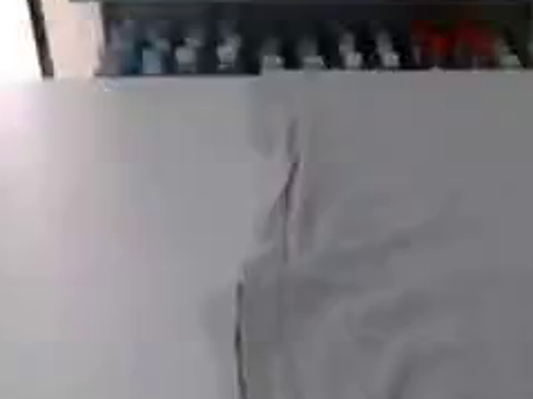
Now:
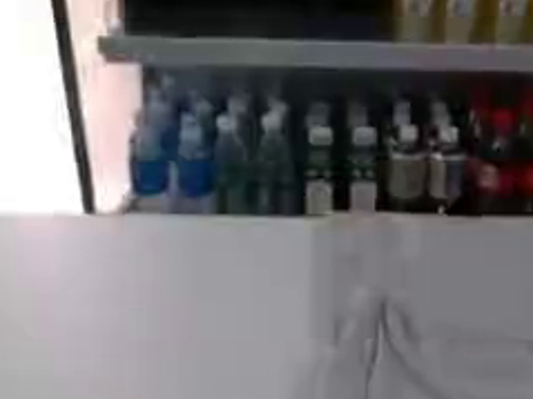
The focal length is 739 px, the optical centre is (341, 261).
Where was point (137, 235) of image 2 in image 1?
[109, 91]
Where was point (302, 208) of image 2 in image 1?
hidden
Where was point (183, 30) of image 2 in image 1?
out of view
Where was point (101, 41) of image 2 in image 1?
out of view
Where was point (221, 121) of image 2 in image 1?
[180, 53]
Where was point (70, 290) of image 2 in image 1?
[59, 122]
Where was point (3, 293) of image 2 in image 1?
[7, 125]
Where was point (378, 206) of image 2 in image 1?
hidden
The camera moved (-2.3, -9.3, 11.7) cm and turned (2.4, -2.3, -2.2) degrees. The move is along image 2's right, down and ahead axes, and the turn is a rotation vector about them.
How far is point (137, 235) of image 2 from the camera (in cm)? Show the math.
Match in image 1: (109, 91)
Lens distortion: small
With the camera's turn undone = (109, 91) rotated by (-2.4, 2.3, 2.2) degrees = (149, 117)
Parallax in y = 117 - 235 = -118 px
Pixels from centre = 117 - 261 = -144 px
Depth = (focal length · move down - pixels from centre · move ahead) / parallax = (739 · (-9.3) - (-144) · 11.7) / (-118) = (-6872.7 - (-1684.8)) / (-118) = -5187.9 / (-118) = 44.0 cm
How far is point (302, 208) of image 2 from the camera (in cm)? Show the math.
Match in image 1: hidden, so can't triangulate
Estimated depth ≈ 128.7 cm
